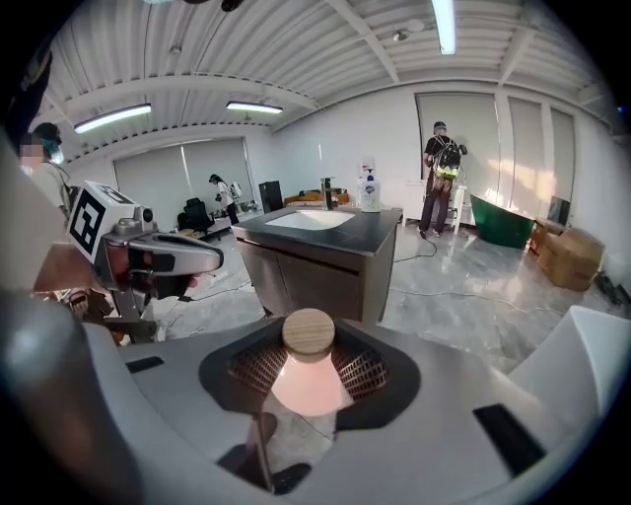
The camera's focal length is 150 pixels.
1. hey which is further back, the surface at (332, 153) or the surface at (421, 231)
the surface at (332, 153)
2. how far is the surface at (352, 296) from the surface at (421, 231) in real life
238.8 cm
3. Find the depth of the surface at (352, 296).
43.2 cm
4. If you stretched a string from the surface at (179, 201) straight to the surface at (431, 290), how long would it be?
490.7 cm
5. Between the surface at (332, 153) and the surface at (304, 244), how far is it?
365.4 cm
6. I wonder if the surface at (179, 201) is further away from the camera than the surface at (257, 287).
yep
